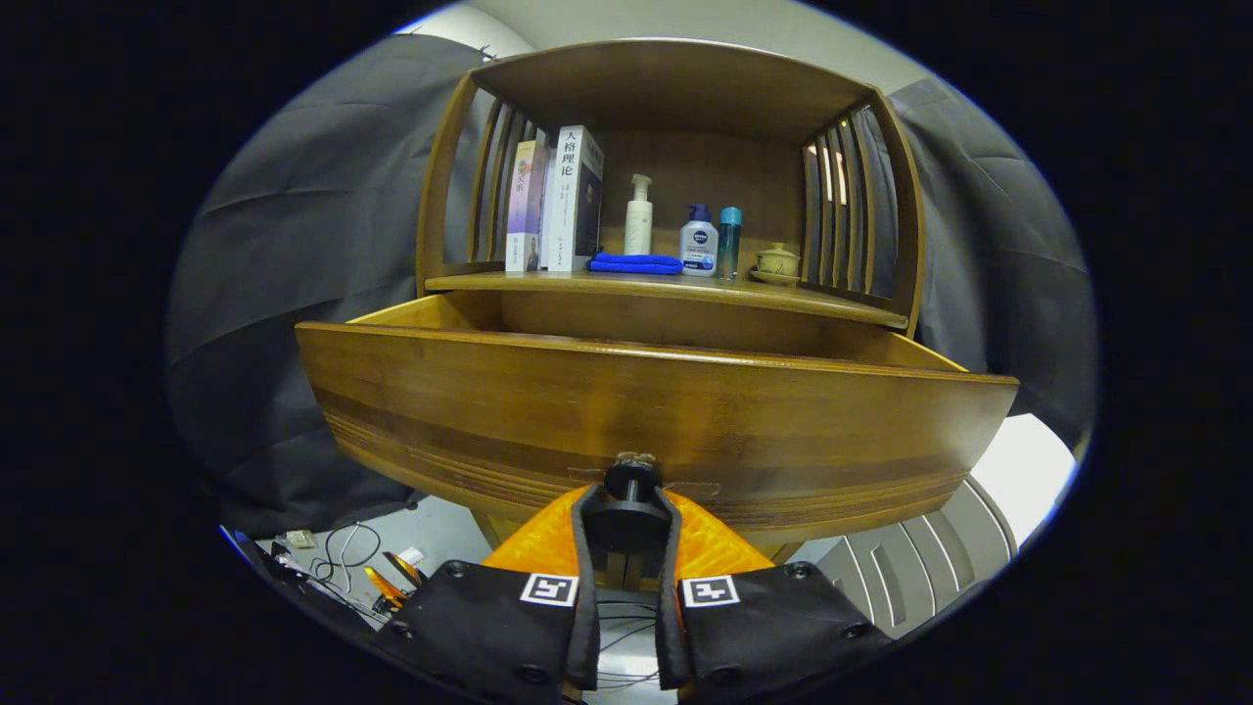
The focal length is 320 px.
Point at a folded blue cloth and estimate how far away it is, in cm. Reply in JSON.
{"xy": [635, 263], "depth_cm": 43.7}
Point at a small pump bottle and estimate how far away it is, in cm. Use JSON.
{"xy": [699, 242], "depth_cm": 46.0}
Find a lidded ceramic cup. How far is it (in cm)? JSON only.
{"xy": [778, 260], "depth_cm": 46.7}
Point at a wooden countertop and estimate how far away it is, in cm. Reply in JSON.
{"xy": [832, 303], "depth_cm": 26.6}
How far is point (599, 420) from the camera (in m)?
0.136
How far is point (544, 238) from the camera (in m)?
0.429
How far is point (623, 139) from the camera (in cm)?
49.5
